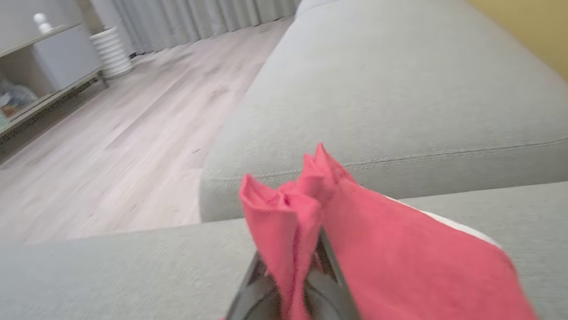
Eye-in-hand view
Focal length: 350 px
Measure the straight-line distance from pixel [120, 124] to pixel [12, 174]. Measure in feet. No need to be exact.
about 2 ft
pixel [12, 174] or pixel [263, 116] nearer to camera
pixel [263, 116]
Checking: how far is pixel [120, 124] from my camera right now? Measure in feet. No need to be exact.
about 6 ft
